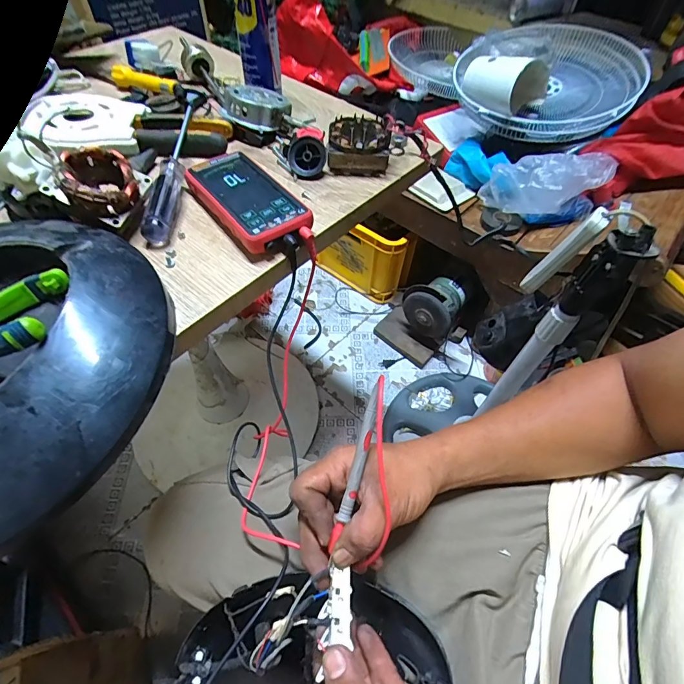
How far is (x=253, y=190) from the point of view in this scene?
0.42m

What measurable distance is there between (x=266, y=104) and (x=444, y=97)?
0.85m

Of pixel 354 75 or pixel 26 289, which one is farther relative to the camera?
pixel 354 75

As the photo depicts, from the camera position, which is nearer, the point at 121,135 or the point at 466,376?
the point at 121,135

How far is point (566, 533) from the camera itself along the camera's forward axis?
34.8 centimetres

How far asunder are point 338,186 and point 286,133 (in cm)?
13.2

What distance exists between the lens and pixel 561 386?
1.248ft

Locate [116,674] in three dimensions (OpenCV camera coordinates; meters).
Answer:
(-0.348, 0.514, 0.624)

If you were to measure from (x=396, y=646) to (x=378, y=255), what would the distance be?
0.99m

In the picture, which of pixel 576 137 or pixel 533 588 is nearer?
pixel 533 588

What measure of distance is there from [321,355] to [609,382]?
902 millimetres

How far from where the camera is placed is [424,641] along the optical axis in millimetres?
329

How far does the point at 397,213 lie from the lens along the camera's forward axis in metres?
1.08

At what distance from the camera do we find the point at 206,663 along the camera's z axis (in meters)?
0.33

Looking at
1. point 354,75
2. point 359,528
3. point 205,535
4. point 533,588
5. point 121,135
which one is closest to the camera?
point 359,528

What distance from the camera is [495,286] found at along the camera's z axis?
1032 millimetres

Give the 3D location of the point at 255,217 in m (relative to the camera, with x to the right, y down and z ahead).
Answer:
(-0.084, -0.121, 0.392)

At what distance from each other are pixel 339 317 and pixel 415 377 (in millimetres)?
314

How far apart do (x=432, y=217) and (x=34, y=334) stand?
0.94 metres

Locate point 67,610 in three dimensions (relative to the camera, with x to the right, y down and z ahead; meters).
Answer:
(-0.516, 0.504, 0.760)

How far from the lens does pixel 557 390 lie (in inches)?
15.00

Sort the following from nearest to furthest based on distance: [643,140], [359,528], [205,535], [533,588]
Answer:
[359,528]
[533,588]
[205,535]
[643,140]

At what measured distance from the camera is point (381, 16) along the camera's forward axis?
4.615 feet
